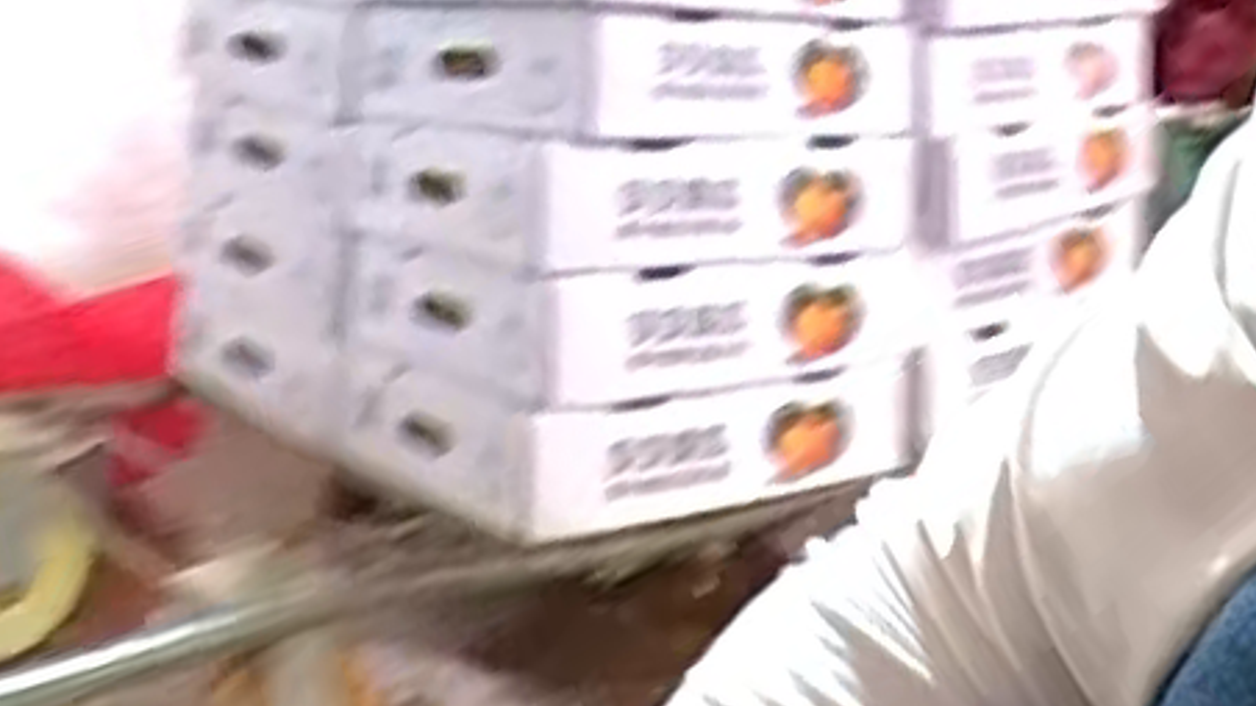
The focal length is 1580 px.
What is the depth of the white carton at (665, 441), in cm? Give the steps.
Opposite edges: (342, 445), (906, 448)
Physical span ≈ 42.4 cm
Span in pixels = √((906 - 342)² + (448 - 445)²) = 564 px
Depth = focal length · physical span / span in pixels = 1580 · 42.4 / 564 = 118.8 cm
